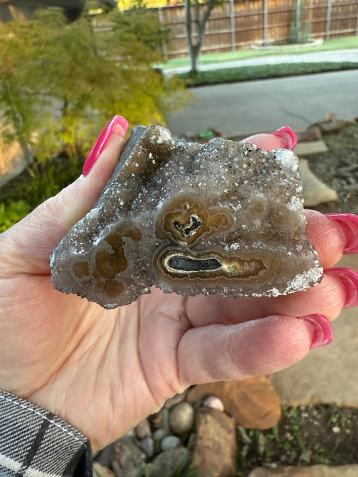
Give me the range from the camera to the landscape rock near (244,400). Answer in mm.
817
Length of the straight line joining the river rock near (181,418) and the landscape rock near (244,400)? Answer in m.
0.094
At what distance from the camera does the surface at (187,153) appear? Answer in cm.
46.5
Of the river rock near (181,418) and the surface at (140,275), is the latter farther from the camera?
No.
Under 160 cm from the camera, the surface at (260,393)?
Yes.
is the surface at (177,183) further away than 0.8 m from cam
No.
